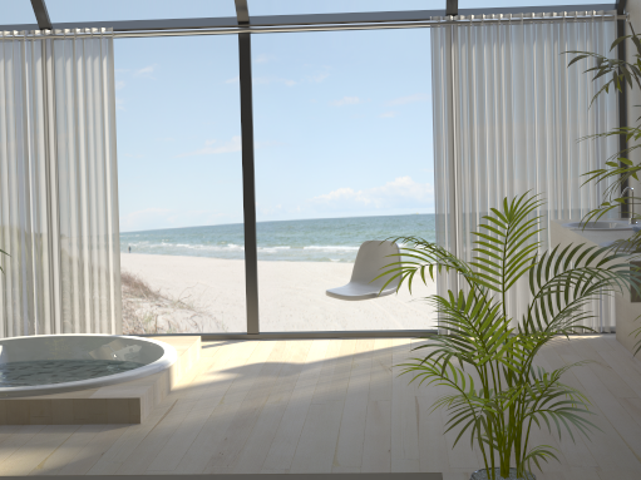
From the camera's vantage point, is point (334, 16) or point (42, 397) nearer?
point (42, 397)

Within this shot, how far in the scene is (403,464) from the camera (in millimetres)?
4559

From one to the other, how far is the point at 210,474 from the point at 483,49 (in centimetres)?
367

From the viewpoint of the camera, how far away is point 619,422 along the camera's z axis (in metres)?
5.10

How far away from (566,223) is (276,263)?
37.3ft

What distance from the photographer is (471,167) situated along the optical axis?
23.6 feet

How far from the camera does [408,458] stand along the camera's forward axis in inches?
183

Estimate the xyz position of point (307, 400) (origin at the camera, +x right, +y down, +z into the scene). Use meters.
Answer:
(-0.06, 0.81, 5.71)

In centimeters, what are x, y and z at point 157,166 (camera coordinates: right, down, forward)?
(-255, -116, 1732)

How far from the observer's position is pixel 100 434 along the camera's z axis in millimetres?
5164

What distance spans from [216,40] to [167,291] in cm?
402

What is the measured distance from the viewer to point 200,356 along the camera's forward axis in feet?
22.7

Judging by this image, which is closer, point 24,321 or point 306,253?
point 24,321

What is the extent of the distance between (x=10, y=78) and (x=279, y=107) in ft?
33.9

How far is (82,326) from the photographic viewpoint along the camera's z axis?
7463 millimetres

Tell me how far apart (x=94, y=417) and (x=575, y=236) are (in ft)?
8.95

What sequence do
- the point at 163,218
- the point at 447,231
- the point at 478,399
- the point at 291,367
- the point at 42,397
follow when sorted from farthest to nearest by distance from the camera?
the point at 163,218, the point at 447,231, the point at 291,367, the point at 42,397, the point at 478,399

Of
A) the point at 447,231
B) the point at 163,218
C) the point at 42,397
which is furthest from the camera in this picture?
the point at 163,218

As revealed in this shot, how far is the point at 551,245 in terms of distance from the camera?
7.08m

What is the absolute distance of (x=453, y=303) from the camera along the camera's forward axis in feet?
11.3

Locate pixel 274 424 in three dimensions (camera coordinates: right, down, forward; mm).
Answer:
(-217, 857, 5254)

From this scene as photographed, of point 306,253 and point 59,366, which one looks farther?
point 306,253

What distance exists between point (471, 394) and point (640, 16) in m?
3.86
